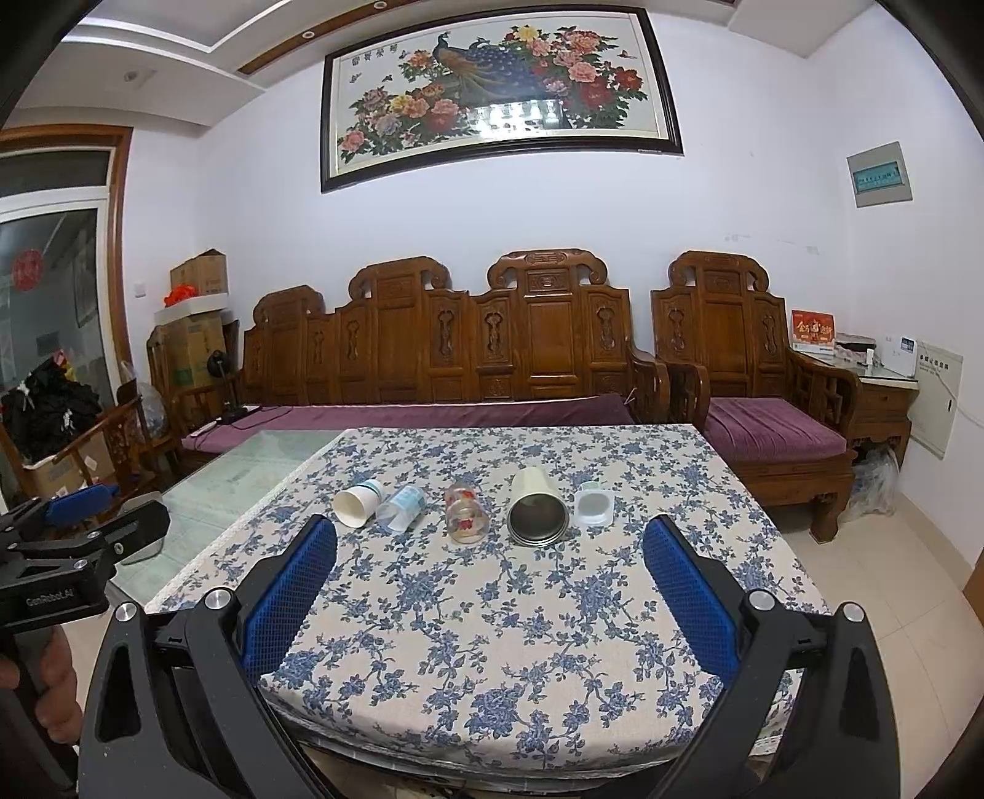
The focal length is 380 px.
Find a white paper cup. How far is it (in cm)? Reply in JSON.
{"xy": [357, 503], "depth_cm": 60.2}
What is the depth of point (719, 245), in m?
1.380
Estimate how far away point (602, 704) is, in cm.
27.8
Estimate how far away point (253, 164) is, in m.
1.626
